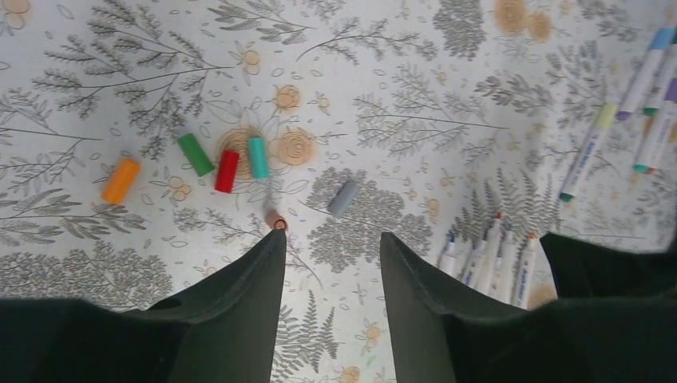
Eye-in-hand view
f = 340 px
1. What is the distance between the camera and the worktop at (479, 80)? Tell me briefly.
About 326 mm.
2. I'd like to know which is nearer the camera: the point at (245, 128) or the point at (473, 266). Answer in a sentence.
That's the point at (245, 128).
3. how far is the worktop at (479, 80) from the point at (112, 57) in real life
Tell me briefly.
About 302 mm, straight-line.
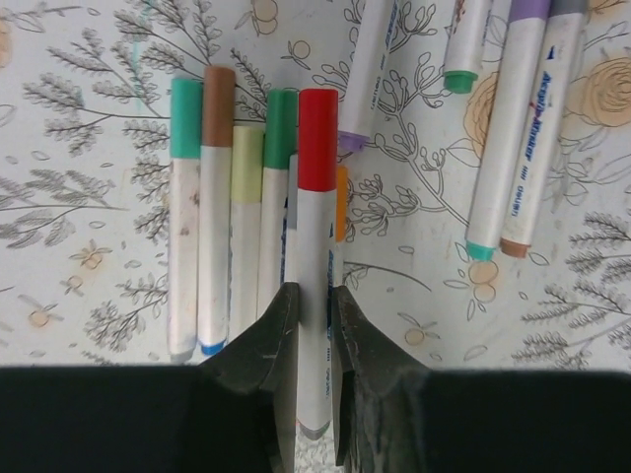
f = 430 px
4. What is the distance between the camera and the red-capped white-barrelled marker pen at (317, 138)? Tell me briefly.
About 127 mm.
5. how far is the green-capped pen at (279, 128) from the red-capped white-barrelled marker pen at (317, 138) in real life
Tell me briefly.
About 44 mm, straight-line.
